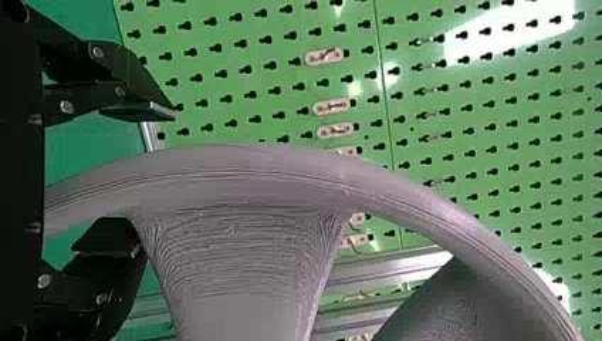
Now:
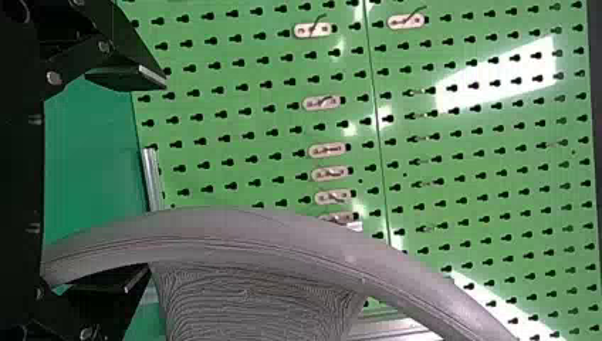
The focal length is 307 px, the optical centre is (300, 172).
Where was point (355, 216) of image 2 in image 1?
hidden
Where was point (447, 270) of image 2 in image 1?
hidden
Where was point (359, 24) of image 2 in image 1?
out of view
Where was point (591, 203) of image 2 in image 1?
out of view
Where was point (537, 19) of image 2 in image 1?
out of view
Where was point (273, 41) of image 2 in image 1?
out of view
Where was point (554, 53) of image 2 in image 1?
out of view
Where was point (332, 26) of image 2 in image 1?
out of view
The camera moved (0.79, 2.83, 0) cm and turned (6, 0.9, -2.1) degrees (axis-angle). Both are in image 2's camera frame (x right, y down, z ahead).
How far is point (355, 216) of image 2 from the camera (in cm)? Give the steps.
Match in image 1: hidden, so can't triangulate
Depth by eye ≈ 67.2 cm
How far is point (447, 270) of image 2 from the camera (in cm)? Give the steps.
Match in image 1: hidden, so can't triangulate
Depth by eye ≈ 69.3 cm
